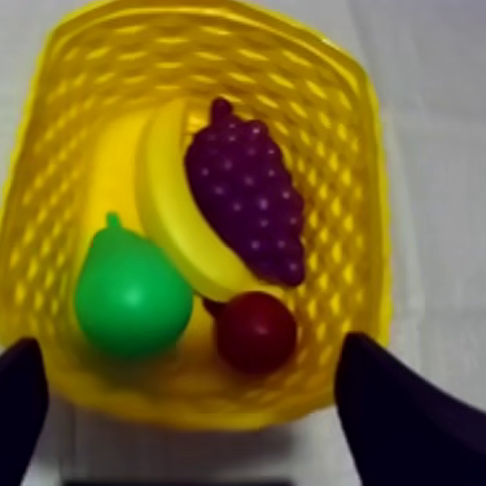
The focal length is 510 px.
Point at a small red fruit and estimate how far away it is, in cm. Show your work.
Position in the image: (257, 329)
Edge pixels: (247, 293), (261, 375)
Apparent span = √((261 - 247)² + (375 - 293)²) = 83 px
True span ≈ 4.4 cm
Depth = focal length × true span / apparent span = 510 × 4.4 / 83 = 27.0 cm
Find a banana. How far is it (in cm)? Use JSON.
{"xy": [170, 213], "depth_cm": 29.4}
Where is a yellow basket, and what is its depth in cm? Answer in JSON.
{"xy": [40, 193], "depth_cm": 24.4}
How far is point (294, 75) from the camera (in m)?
0.29
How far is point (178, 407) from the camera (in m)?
0.20
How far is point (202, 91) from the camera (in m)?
0.33
